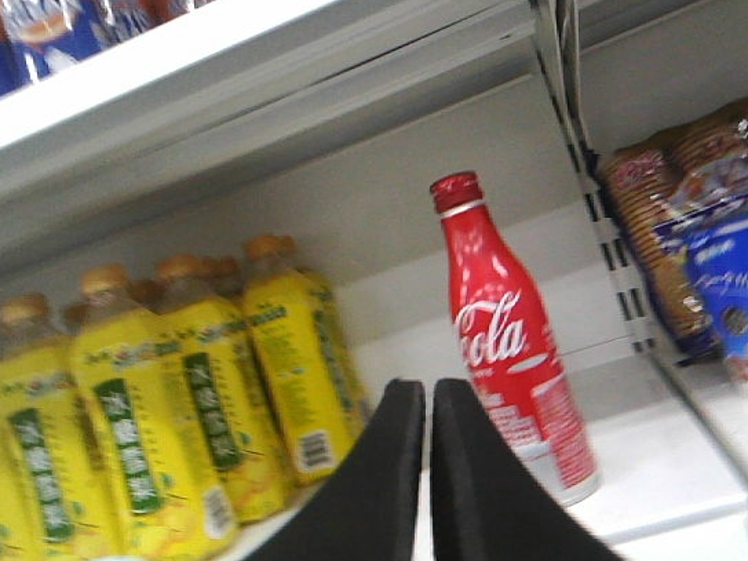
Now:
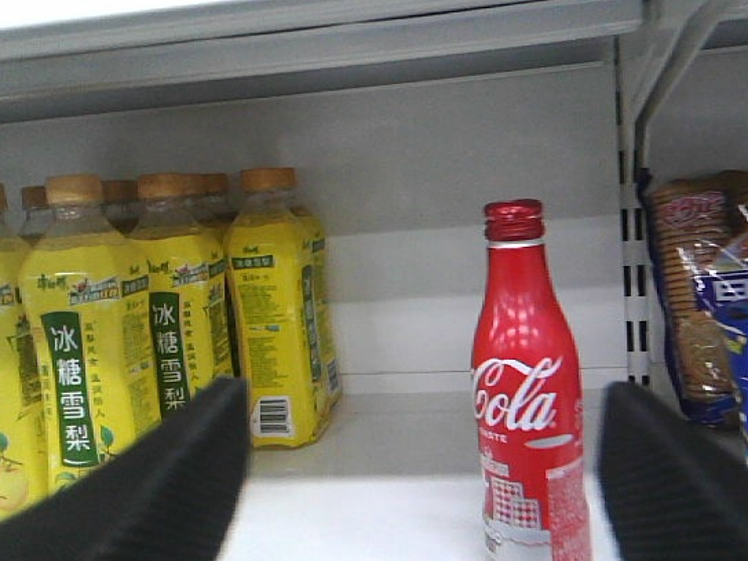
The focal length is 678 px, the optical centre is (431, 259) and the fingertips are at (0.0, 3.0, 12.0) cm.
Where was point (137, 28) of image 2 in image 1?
[120, 130]
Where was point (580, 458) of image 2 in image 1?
[560, 375]
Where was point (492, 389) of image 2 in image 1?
[470, 333]
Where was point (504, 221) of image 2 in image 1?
[446, 192]
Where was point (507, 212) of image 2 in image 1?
[447, 184]
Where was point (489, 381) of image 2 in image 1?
[466, 326]
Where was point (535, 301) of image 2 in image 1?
[486, 248]
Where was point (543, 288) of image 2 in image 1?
[491, 236]
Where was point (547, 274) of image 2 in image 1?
[493, 226]
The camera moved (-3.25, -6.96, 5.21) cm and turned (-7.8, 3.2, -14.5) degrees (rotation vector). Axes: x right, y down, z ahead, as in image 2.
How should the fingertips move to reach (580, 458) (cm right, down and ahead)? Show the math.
Same point in image 1: (560, 375)
Lens distortion: small
Corrected for the turn = (560, 375) rotated by (7.8, -3.2, 14.5) degrees = (499, 305)
Shift in y = 305 − 458 = -153 px
Pixels from centre = 305 − 259 = 46 px
Depth = (focal length × move down − pixels from centre × move ahead) / shift = (678 × (-6.96) − 46 × 5.21) / (-153) = (-4718.88 − 239.66) / (-153) = -4958.54 / (-153) = 32.4 cm
Right of the camera = (x − centre x) × depth / focal length = (580 − 431) × 32.4 / 678 = 7.1 cm
Down from the camera = (y − centre y) × depth / focal length = (458 − 259) × 32.4 / 678 = 9.5 cm
Offset = (right, down, depth) − fingertips = (7.1, 9.5, 32.4) − (0.0, 3.0, 12.0) = (7.1, 6.5, 20.4) cm
Between the fingers? no
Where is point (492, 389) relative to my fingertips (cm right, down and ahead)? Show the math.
Same point in image 1: (470, 333)
Lens distortion: small
Corrected for the turn = (470, 333) rotated by (7.8, -3.2, 14.5) degrees = (424, 244)
Shift in y = 244 − 389 = -145 px
Pixels from centre = 244 − 259 = -15 px
Depth = (focal length × move down − pixels from centre × move ahead) / shift = (678 × (-6.96) − (-15) × 5.21) / (-145) = (-4718.88 − (-78.15)) / (-145) = -4640.73 / (-145) = 32.0 cm
Right of the camera = (x − centre x) × depth / focal length = (492 − 431) × 32.0 / 678 = 2.9 cm
Down from the camera = (y − centre y) × depth / focal length = (389 − 259) × 32.0 / 678 = 6.1 cm
Offset = (right, down, depth) − fingertips = (2.9, 6.1, 32.0) − (0.0, 3.0, 12.0) = (2.9, 3.1, 20.0) cm
Between the fingers? no
